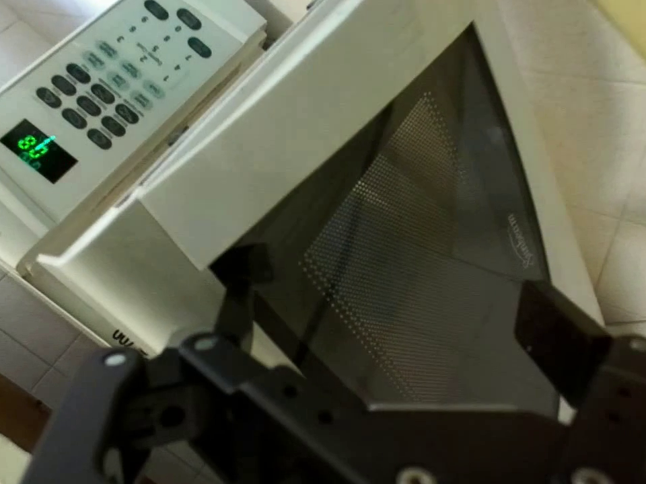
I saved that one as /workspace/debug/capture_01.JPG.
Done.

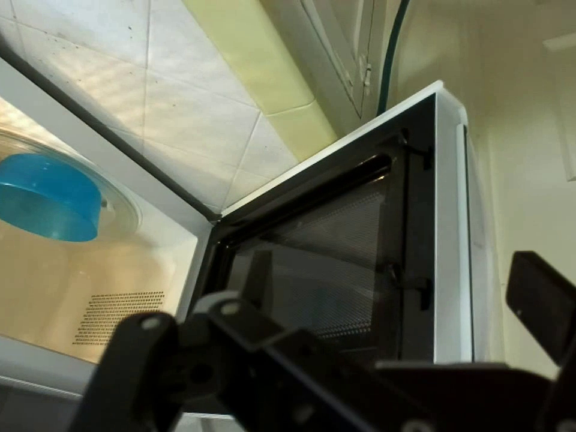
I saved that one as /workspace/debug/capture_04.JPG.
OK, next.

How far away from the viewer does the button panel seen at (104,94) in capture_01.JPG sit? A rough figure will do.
29cm.

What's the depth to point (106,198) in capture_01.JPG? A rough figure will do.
29cm.

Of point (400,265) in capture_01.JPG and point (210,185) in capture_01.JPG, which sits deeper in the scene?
Point (400,265) in capture_01.JPG.

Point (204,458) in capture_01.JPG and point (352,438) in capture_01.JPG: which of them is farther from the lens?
Point (204,458) in capture_01.JPG.

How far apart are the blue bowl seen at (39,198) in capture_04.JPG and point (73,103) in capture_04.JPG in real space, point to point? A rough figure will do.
11cm.

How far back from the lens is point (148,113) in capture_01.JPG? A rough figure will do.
30cm.

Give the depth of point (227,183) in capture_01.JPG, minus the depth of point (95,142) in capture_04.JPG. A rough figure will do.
-32cm.

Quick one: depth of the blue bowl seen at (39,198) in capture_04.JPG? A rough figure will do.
46cm.

